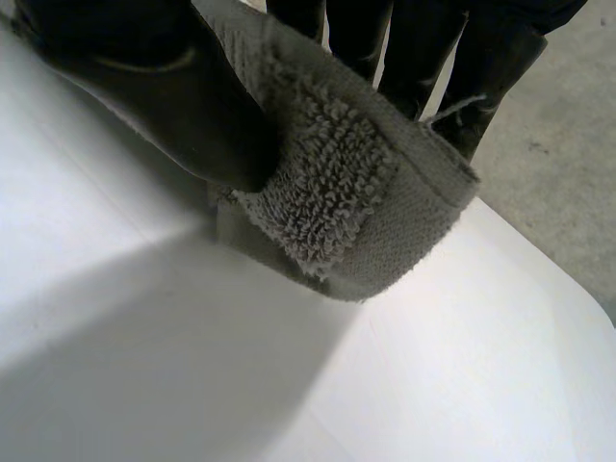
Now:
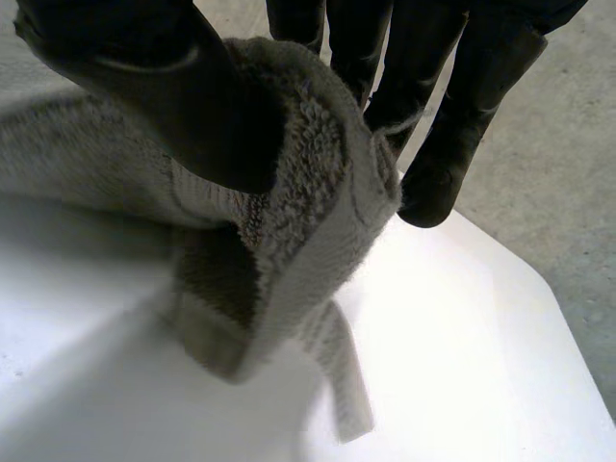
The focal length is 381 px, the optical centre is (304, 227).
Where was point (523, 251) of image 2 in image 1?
[581, 276]
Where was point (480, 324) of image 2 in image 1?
[537, 350]
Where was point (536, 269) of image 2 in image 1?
[594, 297]
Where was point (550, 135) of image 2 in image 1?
out of view
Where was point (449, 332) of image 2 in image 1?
[505, 354]
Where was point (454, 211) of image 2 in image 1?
[508, 224]
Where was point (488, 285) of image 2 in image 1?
[544, 307]
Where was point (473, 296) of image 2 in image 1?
[529, 318]
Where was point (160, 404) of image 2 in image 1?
[194, 396]
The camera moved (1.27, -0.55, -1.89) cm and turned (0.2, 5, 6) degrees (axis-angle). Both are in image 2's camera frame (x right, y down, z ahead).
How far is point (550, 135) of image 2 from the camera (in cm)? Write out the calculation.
In image 1: out of view, so can't triangulate
Depth by eye ≈ 55.8 cm
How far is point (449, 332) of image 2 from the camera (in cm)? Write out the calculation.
In image 1: (505, 354)
Lens distortion: small
With the camera's turn undone = (505, 354) rotated by (-0.2, -5, -6) degrees = (476, 331)
Shift in x = 476 - 449 = 27 px
Pixels from centre = 476 - 304 = 172 px
Depth = (focal length * move right - pixels from centre * move ahead) / shift = (381 * 1.27 - 172 * (-1.89)) / 27 = (483.87 - (-325.08)) / 27 = 808.95 / 27 = 30.0 cm
